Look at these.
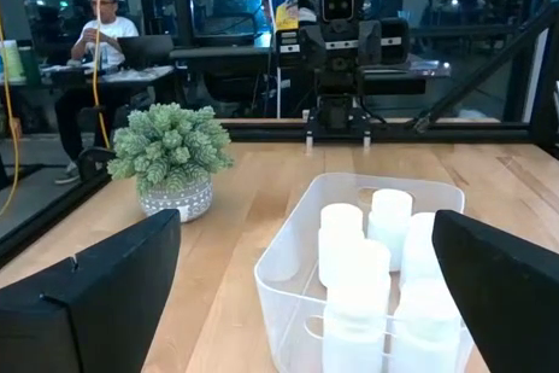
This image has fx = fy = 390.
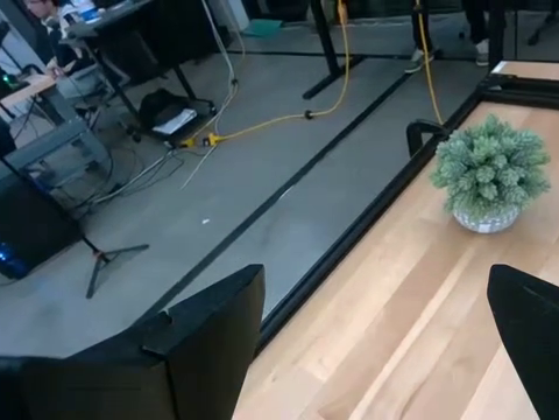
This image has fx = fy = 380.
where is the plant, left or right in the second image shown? right
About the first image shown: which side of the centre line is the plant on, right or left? left
